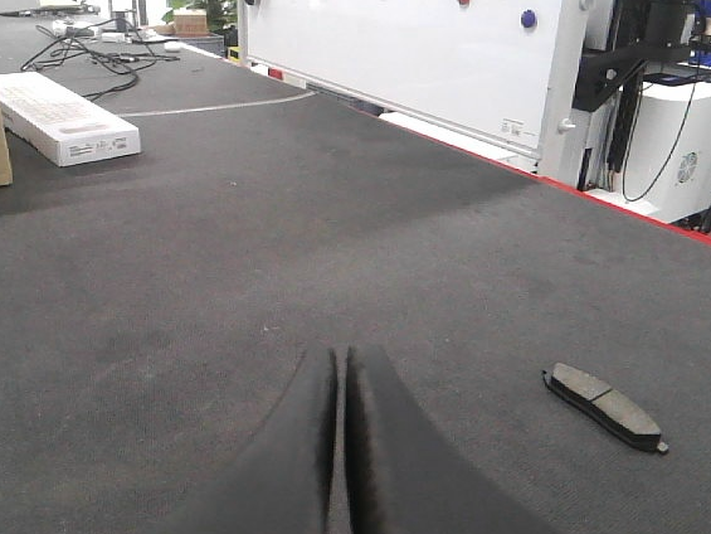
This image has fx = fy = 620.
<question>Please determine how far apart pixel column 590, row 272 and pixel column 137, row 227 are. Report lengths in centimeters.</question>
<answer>Approx. 57.5 centimeters</answer>
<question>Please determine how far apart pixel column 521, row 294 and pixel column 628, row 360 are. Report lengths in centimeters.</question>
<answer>Approx. 13.7 centimeters</answer>
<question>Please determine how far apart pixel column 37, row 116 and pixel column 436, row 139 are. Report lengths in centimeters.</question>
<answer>Approx. 74.5 centimeters</answer>
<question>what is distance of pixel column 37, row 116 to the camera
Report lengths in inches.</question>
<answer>Approx. 42.9 inches</answer>
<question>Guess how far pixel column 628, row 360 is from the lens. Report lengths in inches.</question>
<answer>Approx. 23.8 inches</answer>
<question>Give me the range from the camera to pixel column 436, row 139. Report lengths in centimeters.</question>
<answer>Approx. 124.9 centimeters</answer>
